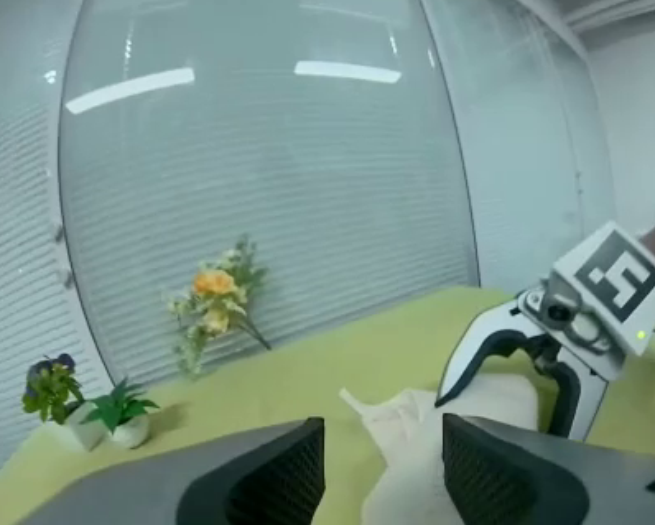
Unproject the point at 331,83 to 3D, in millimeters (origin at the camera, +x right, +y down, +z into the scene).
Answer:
(-6, -465, 589)

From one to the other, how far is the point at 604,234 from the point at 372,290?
1.779 ft

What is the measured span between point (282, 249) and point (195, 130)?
32.7 centimetres

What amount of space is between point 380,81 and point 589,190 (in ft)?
5.317

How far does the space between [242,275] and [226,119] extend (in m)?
0.349

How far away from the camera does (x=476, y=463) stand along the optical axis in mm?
53

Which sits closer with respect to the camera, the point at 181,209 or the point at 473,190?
the point at 181,209

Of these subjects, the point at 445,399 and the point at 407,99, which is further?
the point at 407,99

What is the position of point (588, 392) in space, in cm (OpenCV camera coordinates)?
(19.1, 9.4, 10.5)

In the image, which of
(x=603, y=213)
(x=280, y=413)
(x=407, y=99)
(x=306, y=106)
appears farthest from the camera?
(x=603, y=213)

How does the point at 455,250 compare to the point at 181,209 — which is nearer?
the point at 181,209

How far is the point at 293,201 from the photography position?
576 mm

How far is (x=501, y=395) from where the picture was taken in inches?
6.30

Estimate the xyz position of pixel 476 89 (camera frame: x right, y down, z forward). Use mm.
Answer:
(514, -668, 734)

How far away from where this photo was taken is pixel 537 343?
0.150 m

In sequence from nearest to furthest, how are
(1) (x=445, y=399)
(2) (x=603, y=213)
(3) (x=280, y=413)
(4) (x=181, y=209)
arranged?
(1) (x=445, y=399)
(3) (x=280, y=413)
(4) (x=181, y=209)
(2) (x=603, y=213)

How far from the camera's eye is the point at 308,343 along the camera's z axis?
1.723ft

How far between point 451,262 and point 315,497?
2.500ft

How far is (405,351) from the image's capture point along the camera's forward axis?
1.270 ft

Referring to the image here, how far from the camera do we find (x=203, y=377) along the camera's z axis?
18.36 inches

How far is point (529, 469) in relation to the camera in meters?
0.032

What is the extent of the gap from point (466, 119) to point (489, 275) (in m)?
0.558

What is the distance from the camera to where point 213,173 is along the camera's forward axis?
20.58 inches
